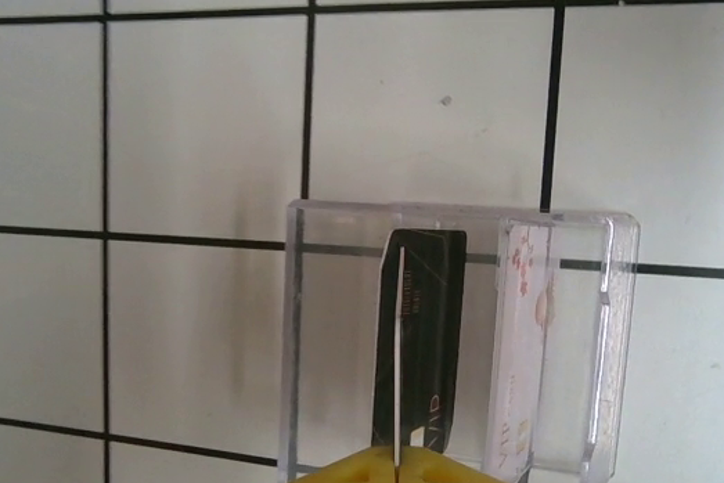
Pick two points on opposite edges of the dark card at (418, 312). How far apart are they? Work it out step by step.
Physical size ≈ 6.9 cm
Edges: (410, 434), (425, 230)
Size in pixels = √((425 - 410)² + (434 - 230)²) = 205 px
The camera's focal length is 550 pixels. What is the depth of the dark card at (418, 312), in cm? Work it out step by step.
Depth = focal length · physical size / size in pixels = 550 · 6.9 / 205 = 18.5 cm
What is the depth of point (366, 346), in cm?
23.7
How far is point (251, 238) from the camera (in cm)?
24.3
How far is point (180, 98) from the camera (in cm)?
24.4
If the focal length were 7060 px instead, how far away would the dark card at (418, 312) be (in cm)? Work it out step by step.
Depth = focal length · physical size / size in pixels = 7060 · 6.9 / 205 = 237.6 cm
